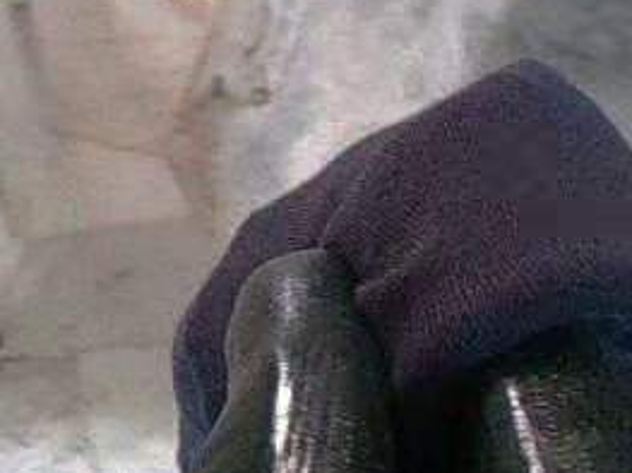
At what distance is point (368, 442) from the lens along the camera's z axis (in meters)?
0.066

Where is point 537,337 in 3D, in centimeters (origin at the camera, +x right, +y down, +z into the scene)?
(1.6, 0.7, 7.0)

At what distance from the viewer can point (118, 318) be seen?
90.8 cm

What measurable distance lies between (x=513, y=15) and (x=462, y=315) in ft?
3.231

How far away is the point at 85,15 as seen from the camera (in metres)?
1.007

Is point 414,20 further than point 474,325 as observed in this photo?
Yes

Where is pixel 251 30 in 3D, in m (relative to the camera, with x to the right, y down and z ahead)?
(-0.067, -0.213, 1.003)

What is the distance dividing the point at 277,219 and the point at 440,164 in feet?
0.141

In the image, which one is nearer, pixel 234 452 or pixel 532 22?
pixel 234 452

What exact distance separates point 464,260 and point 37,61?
3.207ft

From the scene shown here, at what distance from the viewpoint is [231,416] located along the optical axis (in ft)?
0.229

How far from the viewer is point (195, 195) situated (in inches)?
37.18

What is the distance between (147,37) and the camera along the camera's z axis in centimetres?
100.0

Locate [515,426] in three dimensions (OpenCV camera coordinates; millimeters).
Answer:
(13, 12, 64)

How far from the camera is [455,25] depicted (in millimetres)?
1003

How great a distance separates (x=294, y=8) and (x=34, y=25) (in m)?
0.267

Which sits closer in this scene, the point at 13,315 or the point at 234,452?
the point at 234,452

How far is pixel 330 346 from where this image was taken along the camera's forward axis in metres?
0.072

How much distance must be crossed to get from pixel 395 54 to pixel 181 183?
25.5 centimetres

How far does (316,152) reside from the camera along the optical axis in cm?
95.9
